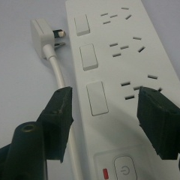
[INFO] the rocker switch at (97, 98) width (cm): 1.4
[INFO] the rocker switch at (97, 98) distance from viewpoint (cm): 13.8
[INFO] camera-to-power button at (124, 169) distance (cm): 11.0
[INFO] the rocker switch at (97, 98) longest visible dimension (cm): 2.9
